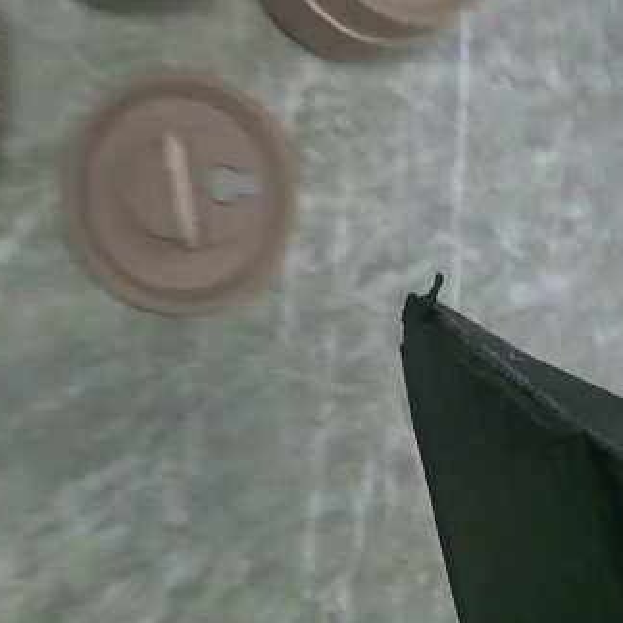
If a spotlight crossed the photo starting at the left edge, would it light the round tan lid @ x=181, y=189 before or after lighting the centre? before
Which image half, right or left, should the arm drop a lid in so it shares a side with the round tan lid? left
